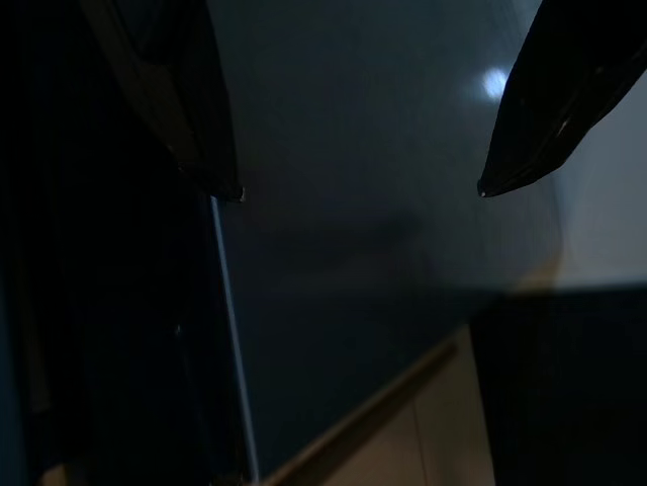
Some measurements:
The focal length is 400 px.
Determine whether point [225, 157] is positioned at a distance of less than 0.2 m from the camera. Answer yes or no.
yes

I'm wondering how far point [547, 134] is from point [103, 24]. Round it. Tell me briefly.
About 0.08 m.

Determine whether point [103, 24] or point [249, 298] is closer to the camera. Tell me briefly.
Point [103, 24].

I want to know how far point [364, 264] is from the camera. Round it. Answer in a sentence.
It's about 0.16 m away.

